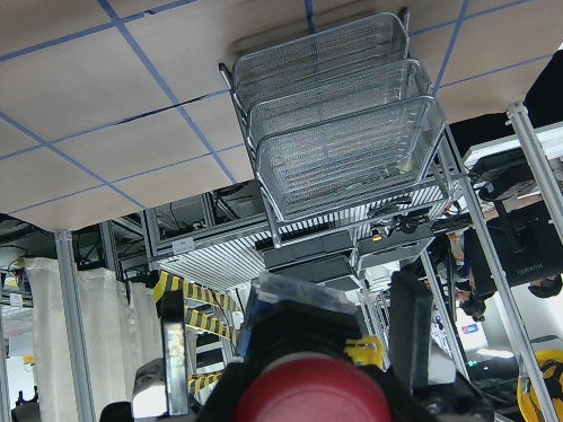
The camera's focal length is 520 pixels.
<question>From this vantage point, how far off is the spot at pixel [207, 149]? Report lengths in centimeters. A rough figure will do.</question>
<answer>About 107 cm</answer>
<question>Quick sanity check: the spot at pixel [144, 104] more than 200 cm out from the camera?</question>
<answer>Nope</answer>
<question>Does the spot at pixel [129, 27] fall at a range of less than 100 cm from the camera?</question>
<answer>Yep</answer>
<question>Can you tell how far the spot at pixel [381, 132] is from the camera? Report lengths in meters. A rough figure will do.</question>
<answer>About 0.78 m</answer>
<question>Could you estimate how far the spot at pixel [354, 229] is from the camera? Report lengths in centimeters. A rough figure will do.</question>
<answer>About 216 cm</answer>
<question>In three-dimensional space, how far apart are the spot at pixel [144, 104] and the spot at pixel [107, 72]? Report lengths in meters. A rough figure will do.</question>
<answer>About 0.11 m</answer>
